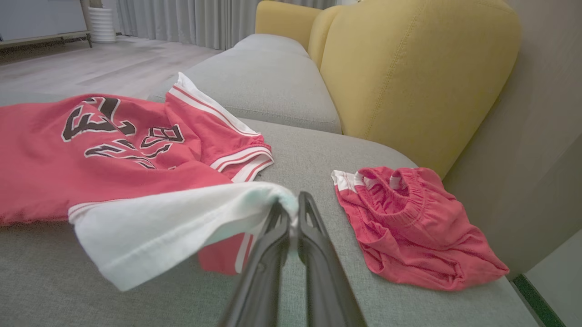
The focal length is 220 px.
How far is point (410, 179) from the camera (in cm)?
24.9
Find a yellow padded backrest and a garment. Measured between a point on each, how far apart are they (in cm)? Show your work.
Yellow padded backrest: pixel (421, 53), depth ≈ 47.4 cm
Garment: pixel (427, 251), depth ≈ 21.6 cm
Difference in the image plane ≈ 37.4 cm
Depth difference = 47.4 - 21.6 = 25.8 cm
Distance = √(difference in the image plane² + depth difference²) = √(37.4² + 25.8²) = 45.4 cm
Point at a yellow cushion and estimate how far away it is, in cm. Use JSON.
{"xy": [316, 51], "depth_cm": 159.9}
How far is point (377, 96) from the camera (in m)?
0.555
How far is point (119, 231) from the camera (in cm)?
11.1
